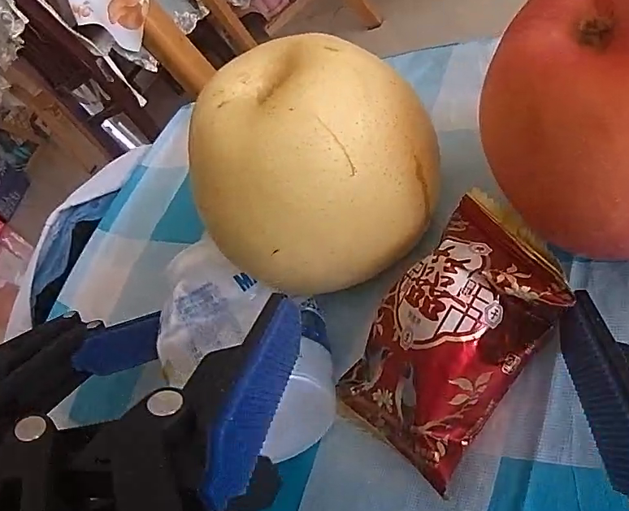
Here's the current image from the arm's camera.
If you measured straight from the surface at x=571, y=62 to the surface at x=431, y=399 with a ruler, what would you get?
Somewhere around 3.2 in.

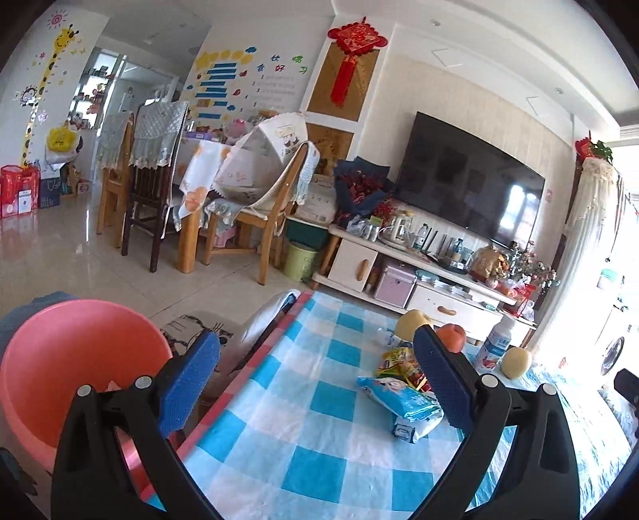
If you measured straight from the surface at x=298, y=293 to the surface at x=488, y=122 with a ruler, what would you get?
Somewhere around 78.8 in.

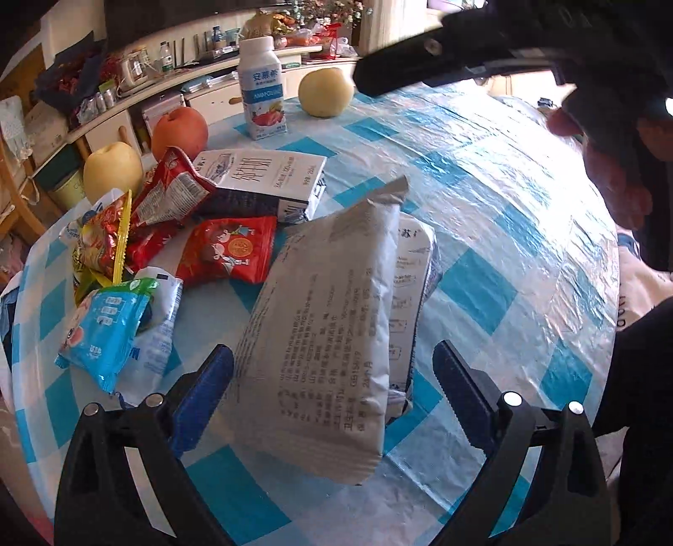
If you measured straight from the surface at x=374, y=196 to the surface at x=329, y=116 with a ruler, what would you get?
Somewhere around 11.0 in.

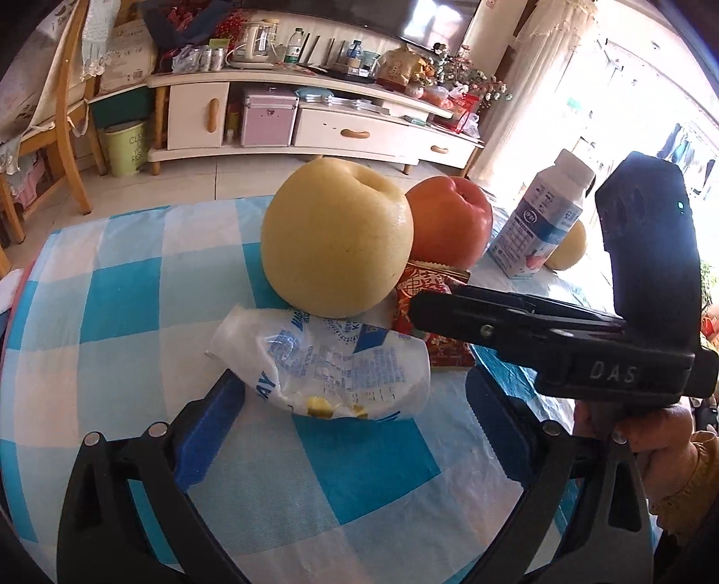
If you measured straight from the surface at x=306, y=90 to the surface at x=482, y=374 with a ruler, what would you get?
Somewhere around 50.4 in.

